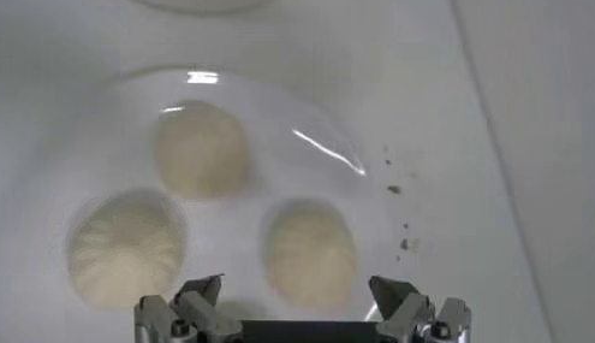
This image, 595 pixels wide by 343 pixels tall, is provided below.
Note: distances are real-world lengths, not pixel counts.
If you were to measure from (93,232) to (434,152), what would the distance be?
1.177 feet

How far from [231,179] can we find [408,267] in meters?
0.189

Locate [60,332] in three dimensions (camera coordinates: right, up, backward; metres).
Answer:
(-0.161, -0.110, -0.257)

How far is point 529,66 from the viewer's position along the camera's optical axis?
1.460ft

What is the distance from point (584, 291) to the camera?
40.0cm

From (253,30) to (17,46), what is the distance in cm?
21.7

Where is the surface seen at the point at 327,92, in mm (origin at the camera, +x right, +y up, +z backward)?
(31, 83, -430)

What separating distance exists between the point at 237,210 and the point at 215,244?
3.6 centimetres

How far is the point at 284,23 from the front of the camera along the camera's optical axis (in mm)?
447

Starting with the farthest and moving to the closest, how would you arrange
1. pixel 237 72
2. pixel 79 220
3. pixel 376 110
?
pixel 376 110 > pixel 237 72 > pixel 79 220

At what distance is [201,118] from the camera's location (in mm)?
346

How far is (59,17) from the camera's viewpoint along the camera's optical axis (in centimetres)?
35.2

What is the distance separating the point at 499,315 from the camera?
419 mm

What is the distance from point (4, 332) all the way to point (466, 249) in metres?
0.419

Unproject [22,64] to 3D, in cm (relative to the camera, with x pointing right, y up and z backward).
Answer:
(-23.0, 8.9, -32.5)

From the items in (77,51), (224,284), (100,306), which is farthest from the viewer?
(77,51)

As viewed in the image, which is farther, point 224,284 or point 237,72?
point 237,72

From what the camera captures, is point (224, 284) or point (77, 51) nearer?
point (224, 284)

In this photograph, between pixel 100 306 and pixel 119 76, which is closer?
pixel 100 306

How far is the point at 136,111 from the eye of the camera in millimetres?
321

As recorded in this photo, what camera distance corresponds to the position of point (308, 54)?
44.2 centimetres

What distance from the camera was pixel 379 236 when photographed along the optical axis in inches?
14.85

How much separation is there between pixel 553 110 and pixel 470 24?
16.3 centimetres
